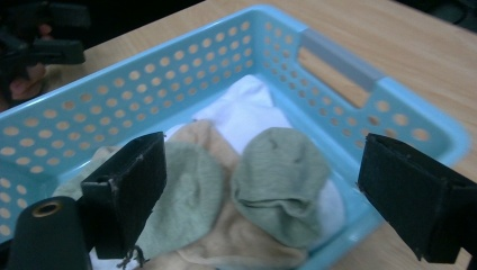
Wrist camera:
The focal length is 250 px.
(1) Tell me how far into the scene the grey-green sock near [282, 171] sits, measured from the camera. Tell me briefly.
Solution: In this image, the depth of the grey-green sock near [282, 171] is roughly 18.6 cm.
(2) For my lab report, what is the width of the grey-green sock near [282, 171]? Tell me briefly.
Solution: The width of the grey-green sock near [282, 171] is 6.9 cm.
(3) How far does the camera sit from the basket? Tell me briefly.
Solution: The z-distance from the camera to the basket is 23.8 cm.
